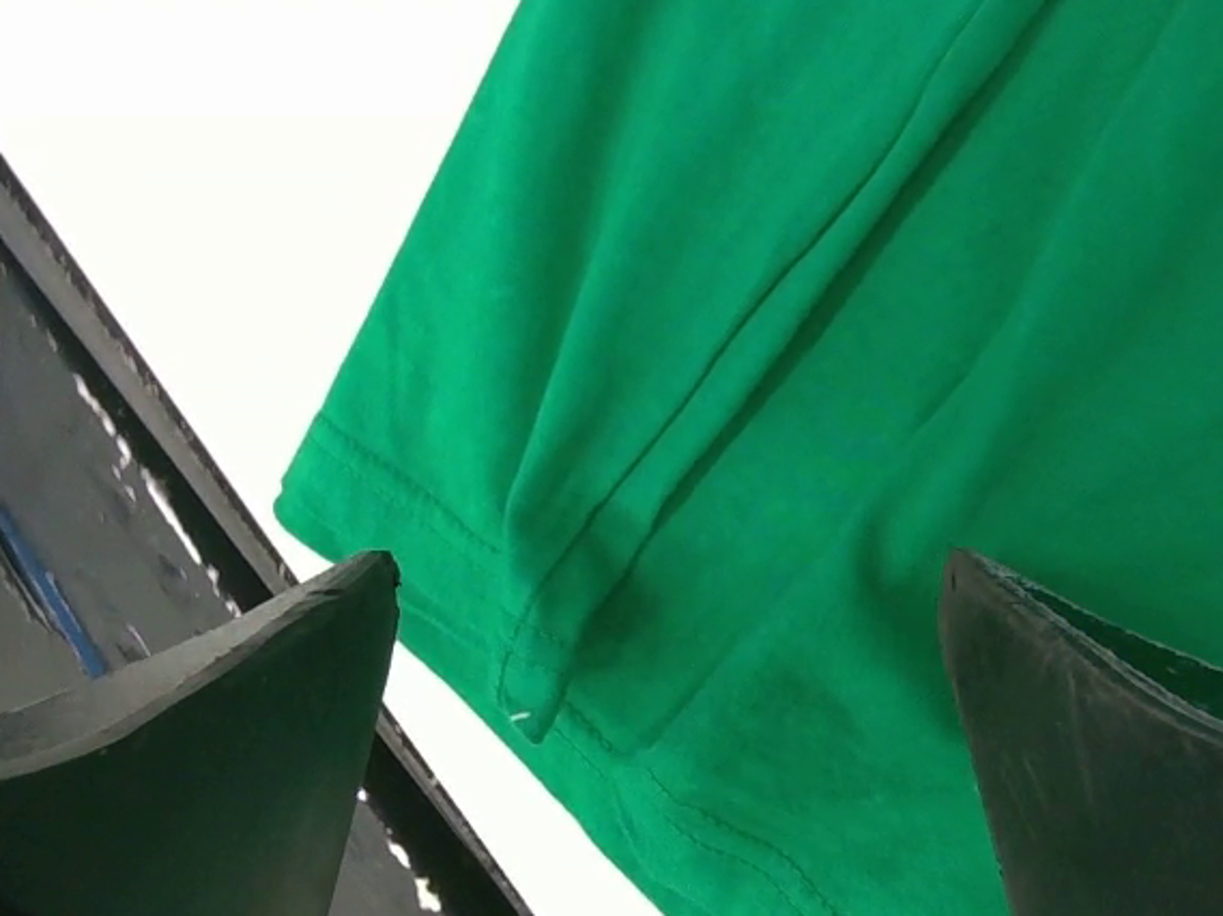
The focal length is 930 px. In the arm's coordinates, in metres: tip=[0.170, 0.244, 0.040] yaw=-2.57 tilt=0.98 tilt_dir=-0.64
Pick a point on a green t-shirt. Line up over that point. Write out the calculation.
Green t-shirt: pixel (1041, 254)
Spot straight below the gripper: (745, 554)
Offset right in the image ~ 0.053 m
Offset up in the image ~ 0.051 m
Image right, in the arm's axes = (cos(yaw), sin(yaw)) = (cos(-2.57), sin(-2.57)) = (-0.841, -0.541)
Image up, in the arm's axes = (-sin(yaw), cos(yaw)) = (0.541, -0.841)
Move = offset right * image right + offset up * image up = 0.053 * (-0.841, -0.541) + 0.051 * (0.541, -0.841) = (-0.017, -0.072) m
Goal = tip + move = (0.170, 0.244) + (-0.017, -0.072) = (0.153, 0.172) m
Length of the move = sqrt((-0.017)**2 + (-0.072)**2) = 0.074 m
Lined up to begin with (within 0.02 m)? 0.074 >= 0.02, so no
